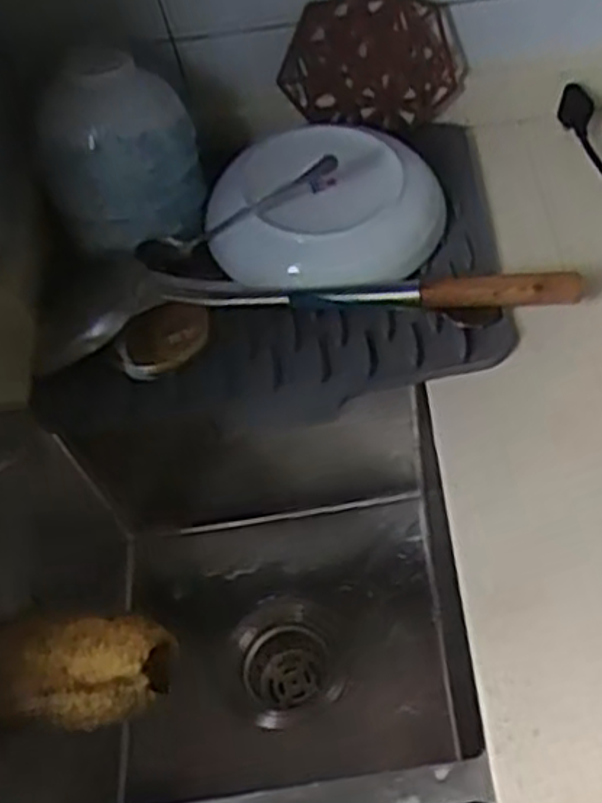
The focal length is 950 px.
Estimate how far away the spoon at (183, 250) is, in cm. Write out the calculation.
Edge pixels: (141, 260), (339, 164)
Real span parallel to the image plane ≈ 16.8 cm
Apparent span = √((339 - 141)² + (260 - 164)²) = 220 px
Distance from the camera = focal length × real span / apparent span = 950 × 16.8 / 220 = 72.5 cm
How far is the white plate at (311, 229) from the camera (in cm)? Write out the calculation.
Edge pixels: (206, 207), (447, 207)
Real span parallel to the image plane ≈ 19.1 cm
Apparent span = 447 - 206 = 241 px
Distance from the camera = focal length × real span / apparent span = 950 × 19.1 / 241 = 75.3 cm
